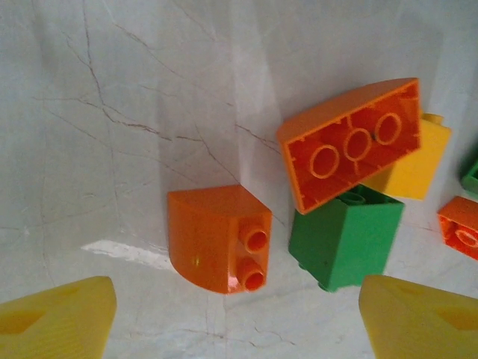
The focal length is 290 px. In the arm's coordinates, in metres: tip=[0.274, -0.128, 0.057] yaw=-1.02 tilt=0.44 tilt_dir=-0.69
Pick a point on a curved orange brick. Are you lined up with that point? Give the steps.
Curved orange brick: at (213, 239)
Going straight down, the gripper lands at: (224, 273)
Offset right in the image ≈ -0.002 m
Offset up in the image ≈ 0.012 m
Image right, in the arm's axes = (cos(yaw), sin(yaw)) = (cos(-1.02), sin(-1.02)) = (0.523, -0.852)
Image up, in the arm's axes = (-sin(yaw), cos(yaw)) = (0.852, 0.523)
Move = offset right · image right + offset up · image up = -0.002 · (0.523, -0.852) + 0.012 · (0.852, 0.523) = (0.009, 0.008) m
New position = tip + move = (0.274, -0.128) + (0.009, 0.008) = (0.283, -0.120) m
Distance to move = √(0.009² + 0.008²) = 0.012 m
Lined up (within 0.02 m)? 0.012 < 0.02, so yes
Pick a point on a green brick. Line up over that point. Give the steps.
Green brick: at (343, 239)
Going straight down, the gripper lands at: (224, 273)
Offset right in the image ≈ 0.049 m
Offset up in the image ≈ 0.004 m
Image right, in the arm's axes = (cos(yaw), sin(yaw)) = (cos(-1.02), sin(-1.02)) = (0.523, -0.852)
Image up, in the arm's axes = (-sin(yaw), cos(yaw)) = (0.852, 0.523)
Move = offset right · image right + offset up · image up = 0.049 · (0.523, -0.852) + 0.004 · (0.852, 0.523) = (0.029, -0.040) m
New position = tip + move = (0.274, -0.128) + (0.029, -0.040) = (0.303, -0.168) m
Distance to move = √(0.029² + (-0.040)²) = 0.049 m
Lined up to begin with (within 0.02 m)? 0.049 ≥ 0.02, so no
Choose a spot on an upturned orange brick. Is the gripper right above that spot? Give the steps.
Upturned orange brick: at (351, 141)
Going straight down, the gripper lands at: (224, 273)
Offset right in the image ≈ 0.059 m
Offset up in the image ≈ 0.040 m
Image right, in the arm's axes = (cos(yaw), sin(yaw)) = (cos(-1.02), sin(-1.02)) = (0.523, -0.852)
Image up, in the arm's axes = (-sin(yaw), cos(yaw)) = (0.852, 0.523)
Move = offset right · image right + offset up · image up = 0.059 · (0.523, -0.852) + 0.040 · (0.852, 0.523) = (0.065, -0.029) m
New position = tip + move = (0.274, -0.128) + (0.065, -0.029) = (0.339, -0.157) m
Distance to move = √(0.065² + (-0.029)²) = 0.071 m
Lined up (within 0.02 m)? 0.071 ≥ 0.02, so no
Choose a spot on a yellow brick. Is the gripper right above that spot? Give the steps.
Yellow brick: at (423, 161)
Going straight down, the gripper lands at: (224, 273)
Offset right in the image ≈ 0.109 m
Offset up in the image ≈ 0.026 m
Image right, in the arm's axes = (cos(yaw), sin(yaw)) = (cos(-1.02), sin(-1.02)) = (0.523, -0.852)
Image up, in the arm's axes = (-sin(yaw), cos(yaw)) = (0.852, 0.523)
Move = offset right · image right + offset up · image up = 0.109 · (0.523, -0.852) + 0.026 · (0.852, 0.523) = (0.079, -0.079) m
New position = tip + move = (0.274, -0.128) + (0.079, -0.079) = (0.353, -0.207) m
Distance to move = √(0.079² + (-0.079)²) = 0.112 m
Lined up (within 0.02 m)? 0.112 ≥ 0.02, so no
